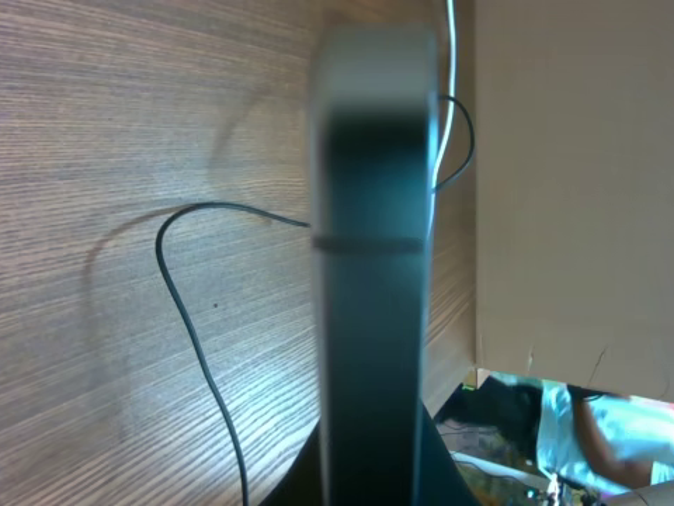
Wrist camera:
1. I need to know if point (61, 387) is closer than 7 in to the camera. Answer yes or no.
no
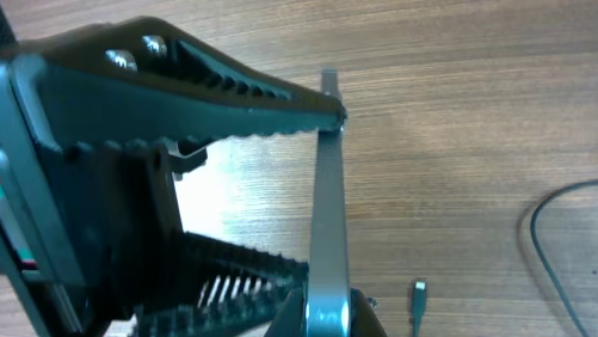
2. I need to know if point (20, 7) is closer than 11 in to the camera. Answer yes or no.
no
